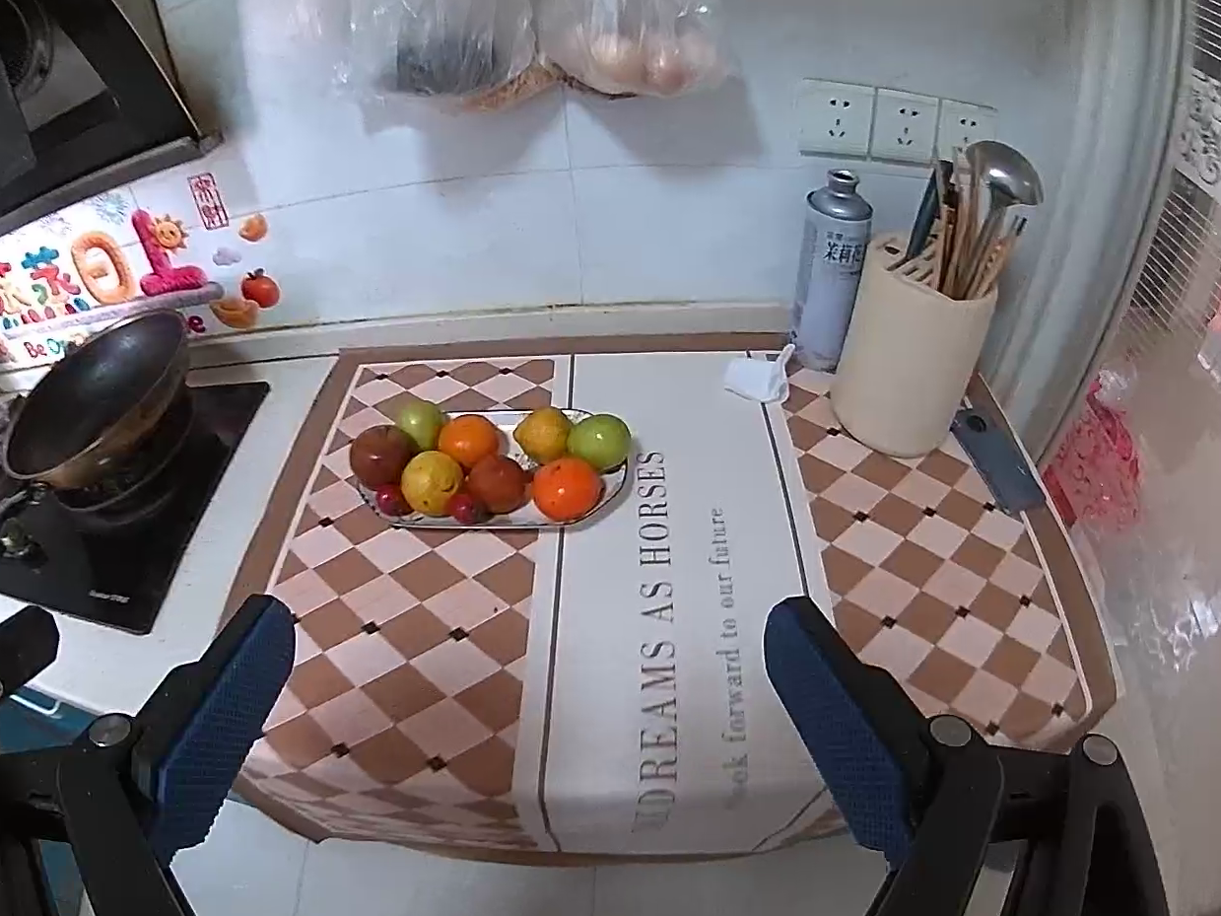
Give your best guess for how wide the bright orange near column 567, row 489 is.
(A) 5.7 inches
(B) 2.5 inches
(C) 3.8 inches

(B) 2.5 inches

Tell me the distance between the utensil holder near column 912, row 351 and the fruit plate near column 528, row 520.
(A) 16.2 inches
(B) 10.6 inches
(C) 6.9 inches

(A) 16.2 inches

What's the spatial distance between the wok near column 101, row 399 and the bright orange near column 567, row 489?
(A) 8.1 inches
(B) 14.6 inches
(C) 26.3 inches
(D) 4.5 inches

(C) 26.3 inches

